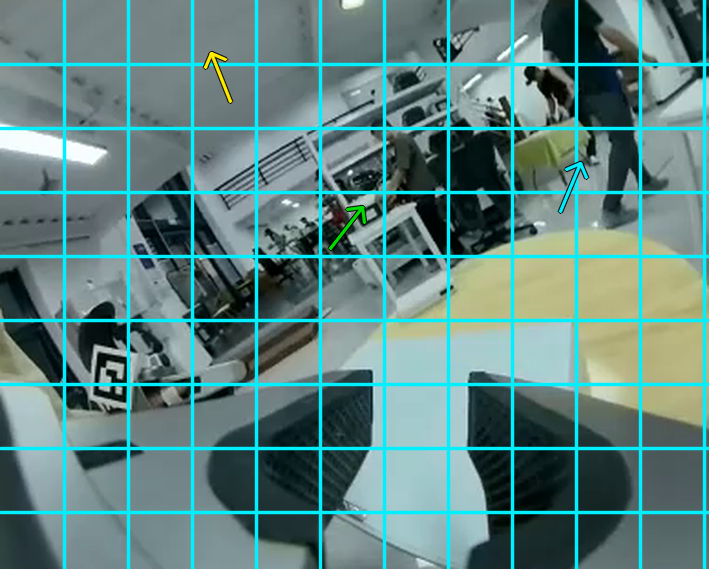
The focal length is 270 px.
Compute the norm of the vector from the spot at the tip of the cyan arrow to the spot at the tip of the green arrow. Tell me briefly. That's roughly 10.1 feet.
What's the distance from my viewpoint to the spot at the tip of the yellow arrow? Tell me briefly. 6.5 feet from the camera.
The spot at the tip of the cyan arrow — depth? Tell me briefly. About 8.8 feet.
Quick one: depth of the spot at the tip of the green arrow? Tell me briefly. Its depth is about 8.0 feet.
